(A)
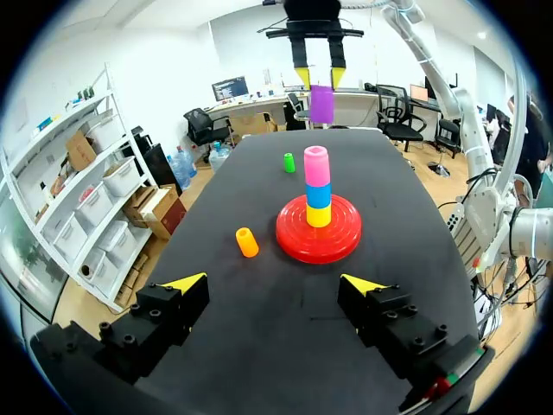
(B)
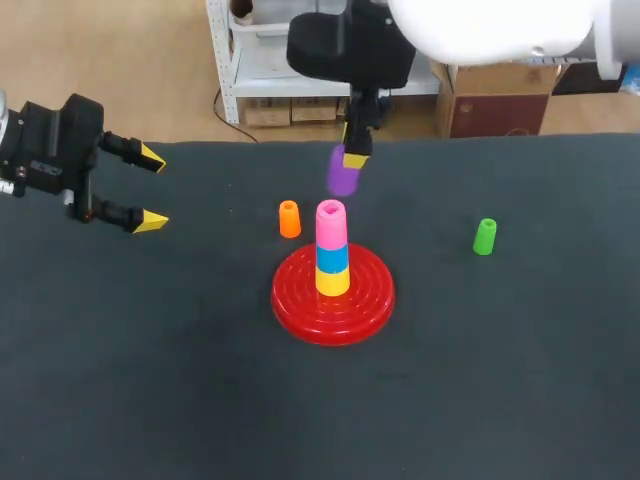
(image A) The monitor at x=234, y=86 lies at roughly two hundred thirty-six centimetres from the camera.
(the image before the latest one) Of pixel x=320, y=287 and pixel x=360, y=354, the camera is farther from pixel x=320, y=287.
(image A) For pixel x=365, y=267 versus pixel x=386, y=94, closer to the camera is pixel x=365, y=267.
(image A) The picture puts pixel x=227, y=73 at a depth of two hundred sixty centimetres.
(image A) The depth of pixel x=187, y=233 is forty-three centimetres.
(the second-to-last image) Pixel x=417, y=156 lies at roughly two hundred centimetres from the camera.
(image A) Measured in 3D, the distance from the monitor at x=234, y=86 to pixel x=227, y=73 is sixty-nine centimetres.
